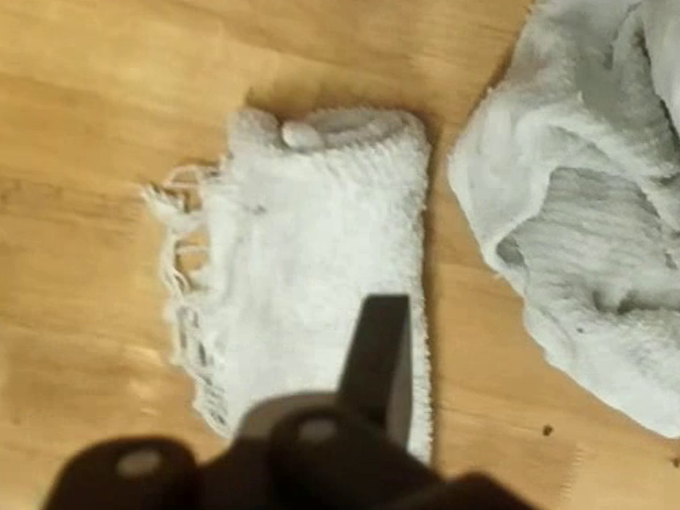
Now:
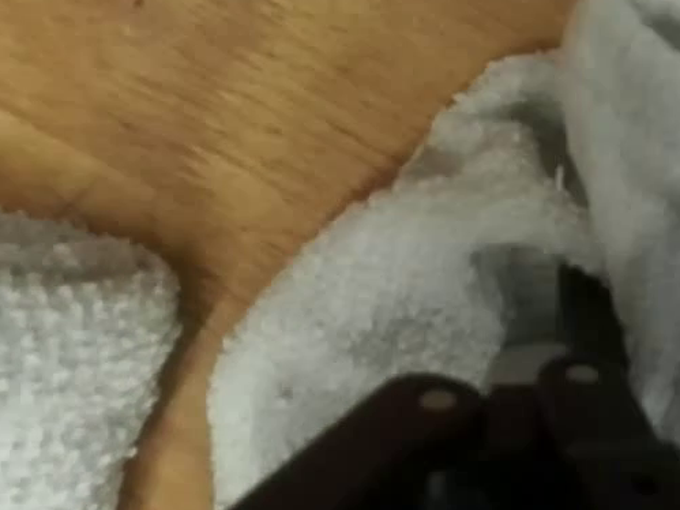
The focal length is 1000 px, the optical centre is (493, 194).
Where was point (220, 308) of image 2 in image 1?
[445, 130]
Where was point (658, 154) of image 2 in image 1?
[630, 20]
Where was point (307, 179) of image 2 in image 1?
[473, 56]
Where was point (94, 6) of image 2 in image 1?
out of view
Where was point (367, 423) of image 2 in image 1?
on the gripper
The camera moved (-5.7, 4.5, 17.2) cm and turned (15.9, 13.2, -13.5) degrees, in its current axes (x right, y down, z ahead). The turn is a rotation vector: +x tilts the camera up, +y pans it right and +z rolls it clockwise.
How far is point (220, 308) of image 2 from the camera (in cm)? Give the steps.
In image 1: (445, 130)
Lens distortion: small
Without the rotation = (445, 130) rotated by (-15.9, -13.2, 13.5) degrees = (188, 374)
Disparity in y = 374 − 308 = 66 px
Pixels from centre = 374 − 194 = 180 px
Depth = (focal length × move down − pixels from centre × move ahead) ÷ disparity = (1000 × 4.5 − 180 × 17.2) ÷ 66 = (4500 − 3096) ÷ 66 = 1404 ÷ 66 = 21.3 cm
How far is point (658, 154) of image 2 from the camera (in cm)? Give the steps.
In image 1: (630, 20)
Lens distortion: small
Without the rotation = (630, 20) rotated by (-15.9, -13.2, 13.5) degrees = (403, 308)
Disparity in x = 403 − 658 = -255 px
Pixels from centre = 403 − 493 = -90 px
Depth = (focal length × move right − pixels from centre × move ahead) ÷ disparity = (1000 × (-5.7) − (-90) × 17.2) ÷ (-255) = (-5700 − (-1548)) ÷ (-255) = -4152 ÷ (-255) = 16.3 cm
